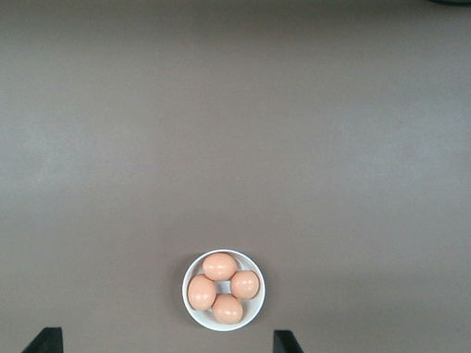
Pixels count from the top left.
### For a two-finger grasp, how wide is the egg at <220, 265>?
Best guess: 0.05 meters.

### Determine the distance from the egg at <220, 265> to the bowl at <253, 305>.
It's about 0.08 meters.

